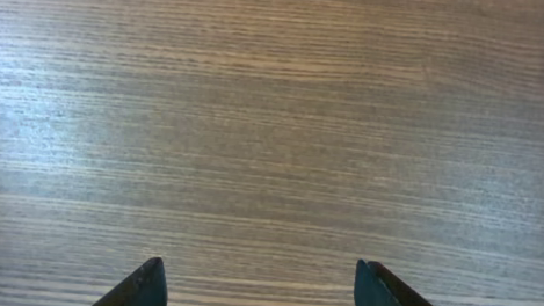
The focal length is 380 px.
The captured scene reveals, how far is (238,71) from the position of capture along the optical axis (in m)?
0.223

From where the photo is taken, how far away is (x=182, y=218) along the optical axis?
0.218 metres

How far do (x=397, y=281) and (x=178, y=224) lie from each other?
0.526 ft

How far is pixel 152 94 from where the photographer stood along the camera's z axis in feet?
0.726

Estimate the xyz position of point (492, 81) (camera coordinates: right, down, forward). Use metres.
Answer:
(0.133, -0.043, 0.225)

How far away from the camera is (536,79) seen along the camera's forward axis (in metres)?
0.226

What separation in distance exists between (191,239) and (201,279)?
23mm

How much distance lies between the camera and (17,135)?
21.9 cm

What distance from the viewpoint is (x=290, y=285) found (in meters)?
0.217

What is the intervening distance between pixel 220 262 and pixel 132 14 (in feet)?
0.514

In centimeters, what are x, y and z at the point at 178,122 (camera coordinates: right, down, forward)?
(-5.5, -1.8, 22.1)

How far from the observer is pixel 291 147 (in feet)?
0.725

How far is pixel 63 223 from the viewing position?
0.711ft

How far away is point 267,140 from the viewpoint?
22.1 centimetres

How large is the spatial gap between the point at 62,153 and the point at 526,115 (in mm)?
276

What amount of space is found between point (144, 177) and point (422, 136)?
165 millimetres

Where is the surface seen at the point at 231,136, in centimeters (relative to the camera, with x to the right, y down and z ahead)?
(-2.4, -1.0, 22.1)

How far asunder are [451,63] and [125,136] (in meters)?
0.199
